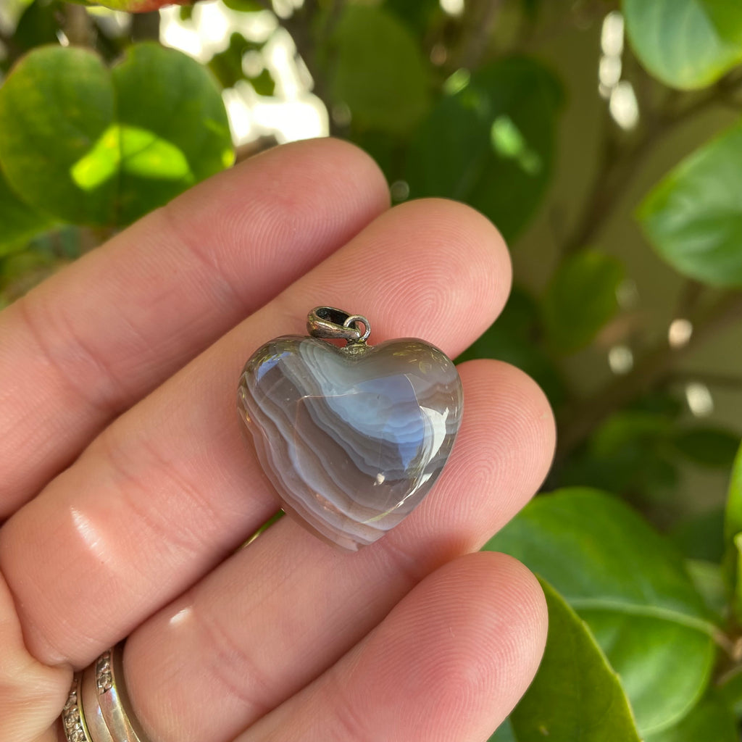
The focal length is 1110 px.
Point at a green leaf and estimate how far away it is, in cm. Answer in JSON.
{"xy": [622, 596], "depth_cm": 11.3}
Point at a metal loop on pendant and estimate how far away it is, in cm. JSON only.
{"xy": [338, 325], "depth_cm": 10.9}
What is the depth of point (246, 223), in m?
0.115
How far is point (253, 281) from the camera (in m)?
0.118
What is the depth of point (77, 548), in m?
0.112
